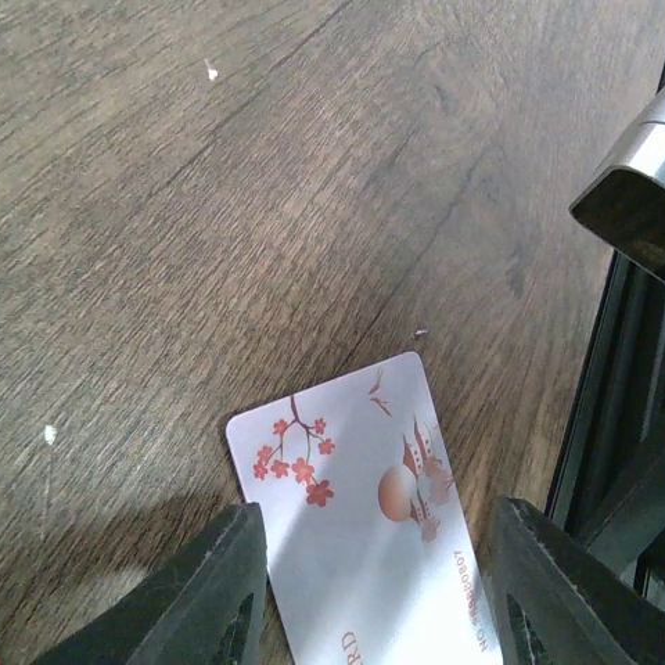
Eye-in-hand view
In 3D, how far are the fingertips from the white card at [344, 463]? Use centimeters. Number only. 2.5
